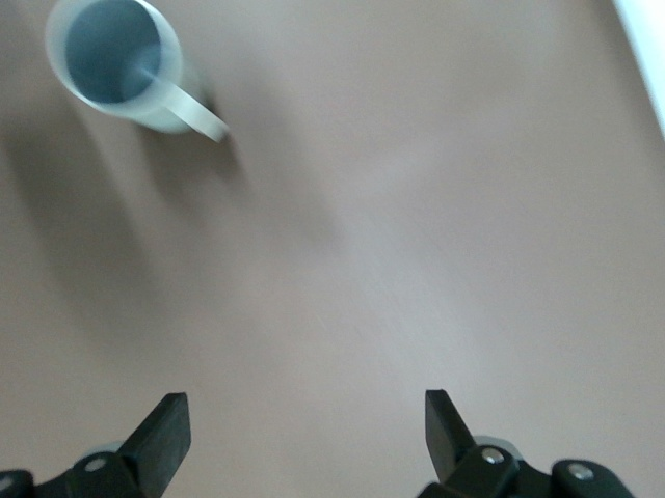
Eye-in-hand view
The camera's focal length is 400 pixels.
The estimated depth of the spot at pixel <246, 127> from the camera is 36.8 centimeters.
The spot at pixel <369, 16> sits 35.7 centimeters from the camera.
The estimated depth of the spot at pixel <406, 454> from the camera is 41.5 centimeters.
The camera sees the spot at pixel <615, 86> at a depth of 36.9 centimeters.
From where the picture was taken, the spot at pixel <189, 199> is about 37.5 centimeters away.
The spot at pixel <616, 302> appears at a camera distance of 39.7 centimeters.
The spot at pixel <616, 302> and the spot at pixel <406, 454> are 26.2 centimeters apart.
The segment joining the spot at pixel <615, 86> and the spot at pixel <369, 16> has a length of 23.7 centimeters.
